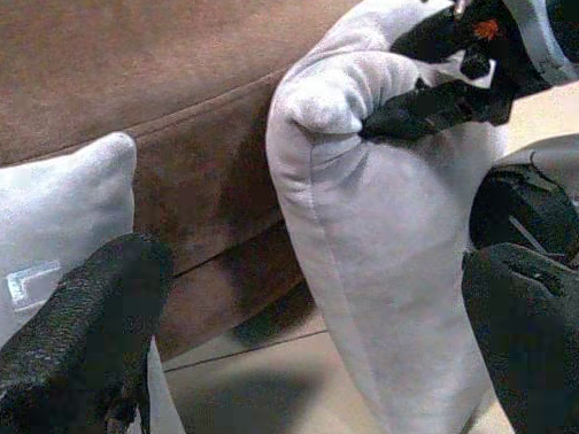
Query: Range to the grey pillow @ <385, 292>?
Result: approx. 12.9 inches
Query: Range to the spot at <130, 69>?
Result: approx. 11.0 inches
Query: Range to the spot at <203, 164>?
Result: approx. 12.4 inches
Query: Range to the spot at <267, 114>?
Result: approx. 12.6 inches
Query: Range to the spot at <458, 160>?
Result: approx. 12.3 inches
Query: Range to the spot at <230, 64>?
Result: approx. 11.7 inches
